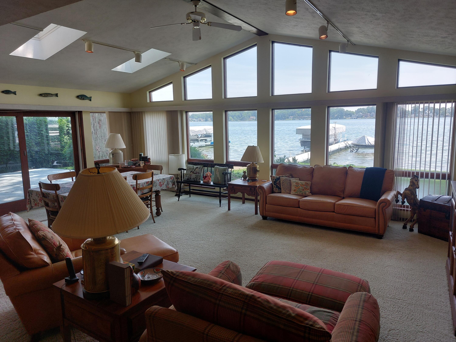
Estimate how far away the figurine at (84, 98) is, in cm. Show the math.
Edge pixels: (76, 96), (91, 98)
Physical span ≈ 36.3 cm
Apparent span = √((91 − 76)² + (98 − 96)²) = 15 px
Focal length ≈ 320 px
Distance = focal length × physical span ÷ apparent span = 320 × 36.3 ÷ 15 = 774.4 cm
